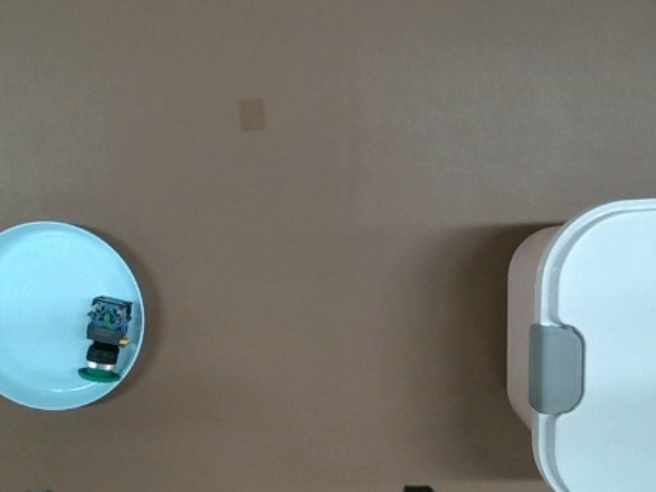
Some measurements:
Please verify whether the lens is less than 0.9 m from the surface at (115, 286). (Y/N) Y
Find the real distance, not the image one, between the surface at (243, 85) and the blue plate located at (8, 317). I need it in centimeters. 32.4
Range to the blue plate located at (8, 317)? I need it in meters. 0.550
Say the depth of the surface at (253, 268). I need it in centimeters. 56.7
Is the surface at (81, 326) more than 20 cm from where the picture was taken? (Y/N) Y
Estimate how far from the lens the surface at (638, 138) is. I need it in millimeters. 586
